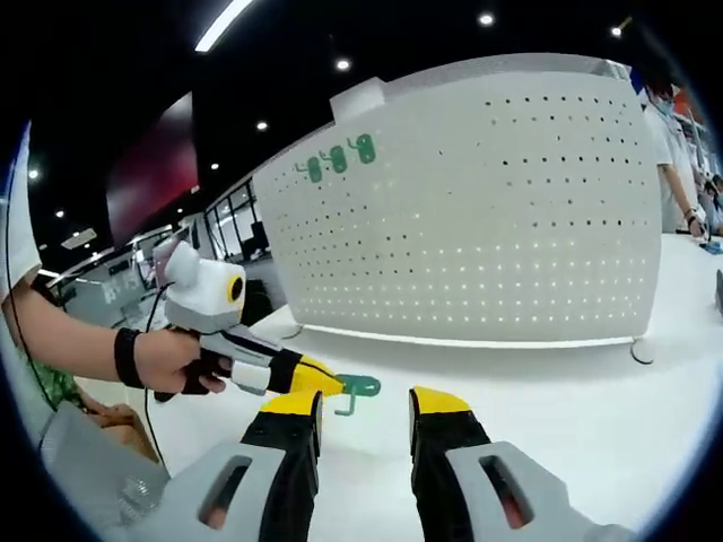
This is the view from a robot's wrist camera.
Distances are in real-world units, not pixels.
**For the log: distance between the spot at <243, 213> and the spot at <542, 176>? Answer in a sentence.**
That's roughly 600.6cm.

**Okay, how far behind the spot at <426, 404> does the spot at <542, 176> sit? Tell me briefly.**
11.8cm behind.

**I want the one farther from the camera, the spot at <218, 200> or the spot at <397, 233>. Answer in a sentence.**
The spot at <218, 200> is farther.

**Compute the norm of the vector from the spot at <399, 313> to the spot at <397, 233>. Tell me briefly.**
Around 13.3cm.

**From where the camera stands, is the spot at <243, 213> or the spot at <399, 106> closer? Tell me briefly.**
The spot at <399, 106>, it seems.

